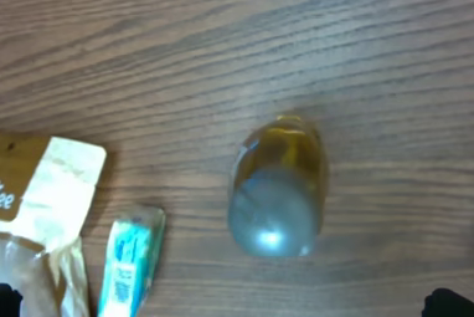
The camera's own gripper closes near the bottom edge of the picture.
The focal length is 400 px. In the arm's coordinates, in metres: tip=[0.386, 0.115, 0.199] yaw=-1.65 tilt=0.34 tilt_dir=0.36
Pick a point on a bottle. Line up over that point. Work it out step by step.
Bottle: pixel (278, 182)
Where the gripper would land: (249, 251)
Error right in the image ≈ 0.008 m
Error up in the image ≈ 0.022 m
Image right, in the arm's axes = (cos(yaw), sin(yaw)) = (cos(-1.65), sin(-1.65)) = (-0.079, -0.997)
Image up, in the arm's axes = (-sin(yaw), cos(yaw)) = (0.997, -0.079)
Move = error right × image right + error up × image up = 0.008 × (-0.079, -0.997) + 0.022 × (0.997, -0.079) = (0.021, -0.010) m
New position = tip + move = (0.386, 0.115) + (0.021, -0.010) = (0.407, 0.105) m
Distance to move = √(0.021² + (-0.010)²) = 0.023 m
Already lined up (within 0.02 m)? 0.023 ≥ 0.02, so no
